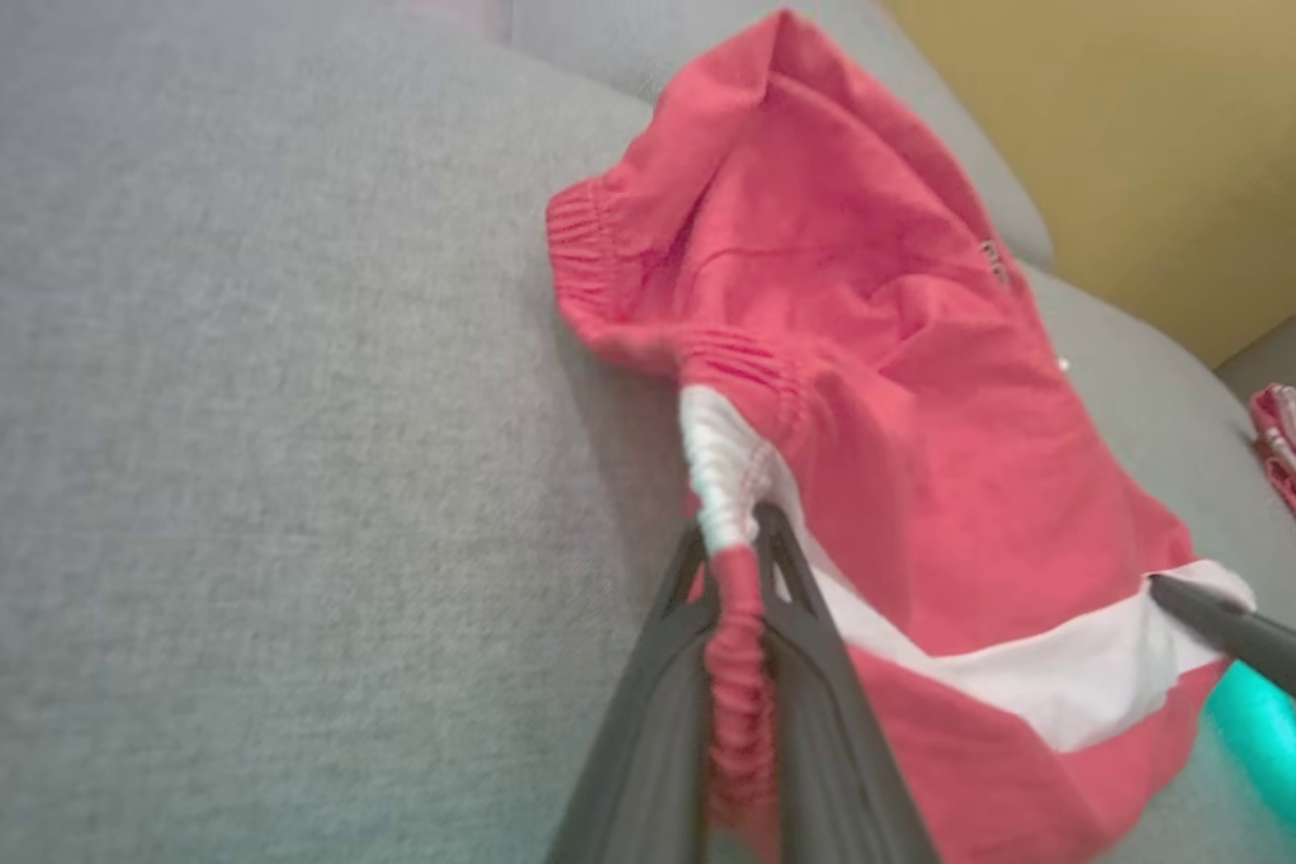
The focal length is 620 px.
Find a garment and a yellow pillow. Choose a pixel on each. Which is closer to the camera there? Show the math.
Garment: at (788, 273), depth ≈ 18.4 cm
Yellow pillow: at (1216, 121), depth ≈ 62.5 cm
Compare the depths: 18.4 < 62.5
Closer to the camera: garment
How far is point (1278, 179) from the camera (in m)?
0.60
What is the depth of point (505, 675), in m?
0.12
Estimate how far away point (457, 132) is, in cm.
20.5
